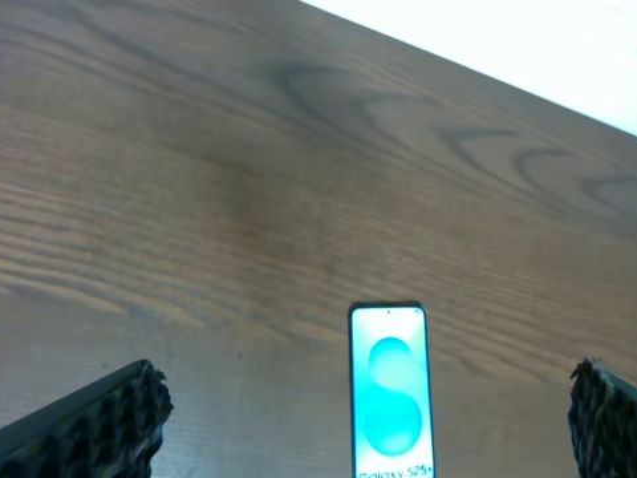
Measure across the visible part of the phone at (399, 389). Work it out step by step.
True span ≈ 7.3 cm
Opposite edges: (350, 391), (429, 389)
Span in the image = √((429 - 350)² + (391 - 389)²) = 79 px
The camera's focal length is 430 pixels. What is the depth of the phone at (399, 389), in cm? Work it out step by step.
Distance from the camera = focal length × true span / span in the image = 430 × 7.3 / 79 = 39.7 cm
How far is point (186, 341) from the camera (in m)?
0.34
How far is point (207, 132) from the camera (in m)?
0.39
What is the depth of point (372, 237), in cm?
42.2
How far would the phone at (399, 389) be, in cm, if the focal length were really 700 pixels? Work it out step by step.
Distance from the camera = focal length × true span / span in the image = 700 × 7.3 / 79 = 64.7 cm
